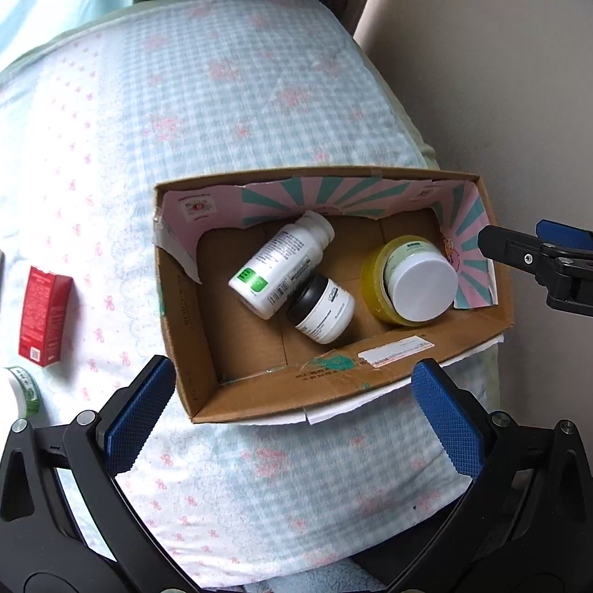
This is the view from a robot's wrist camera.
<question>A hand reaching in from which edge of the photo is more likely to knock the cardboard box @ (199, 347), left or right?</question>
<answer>left</answer>
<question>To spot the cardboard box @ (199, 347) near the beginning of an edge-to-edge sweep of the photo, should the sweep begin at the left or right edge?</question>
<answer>left</answer>
